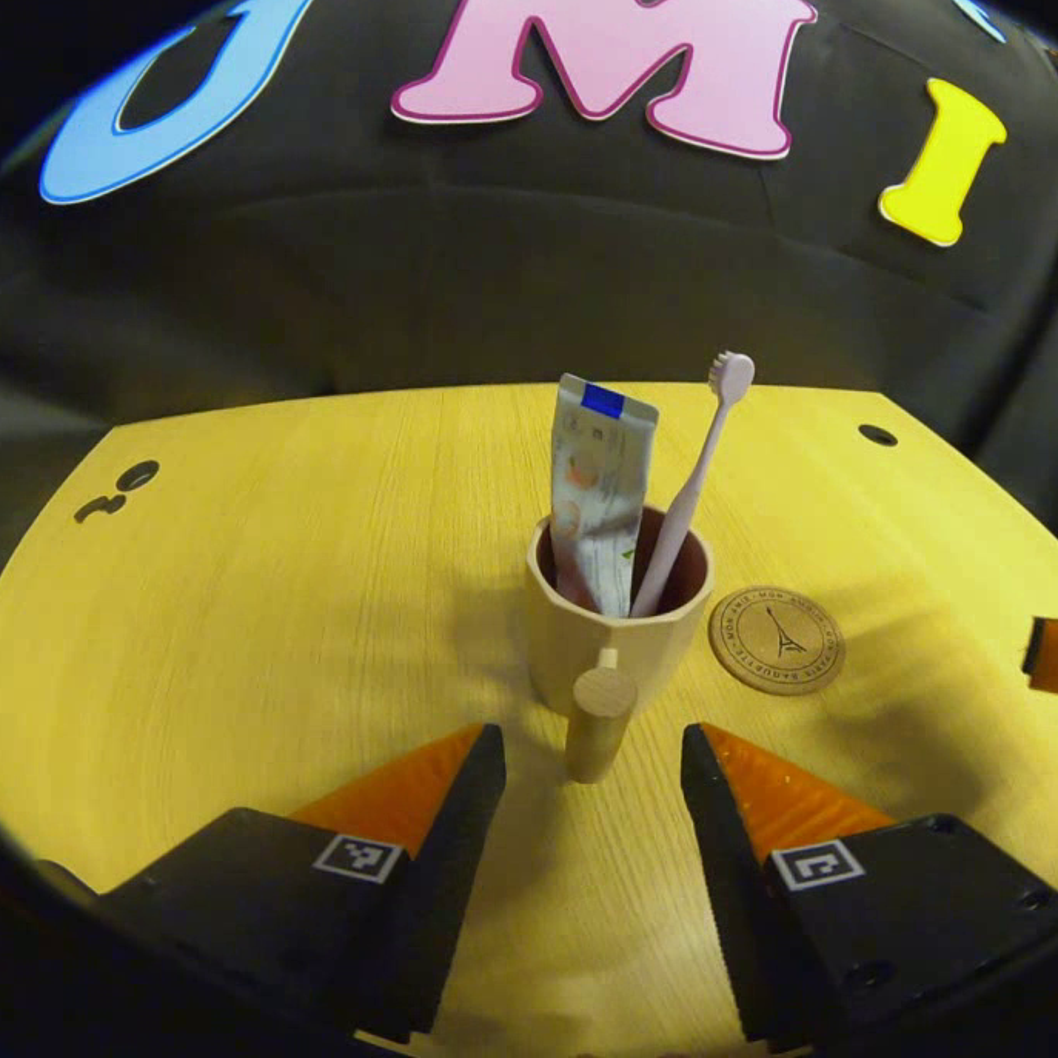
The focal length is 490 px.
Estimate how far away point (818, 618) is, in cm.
30.1
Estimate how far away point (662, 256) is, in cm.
39.7
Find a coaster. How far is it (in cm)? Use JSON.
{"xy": [772, 632], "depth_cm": 28.9}
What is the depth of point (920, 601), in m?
0.323
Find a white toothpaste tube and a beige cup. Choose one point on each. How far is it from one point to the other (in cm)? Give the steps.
White toothpaste tube: at (601, 428), depth ≈ 16.7 cm
Beige cup: at (567, 632), depth ≈ 17.7 cm
Gap across the image ≈ 8.4 cm
Depth gap = 17.7 - 16.7 = 1.0 cm
Distance = √(gap across the image² + depth gap²) = √(8.4² + 1.0²) = 8.5 cm
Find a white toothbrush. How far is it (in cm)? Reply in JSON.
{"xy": [732, 370], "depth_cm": 17.5}
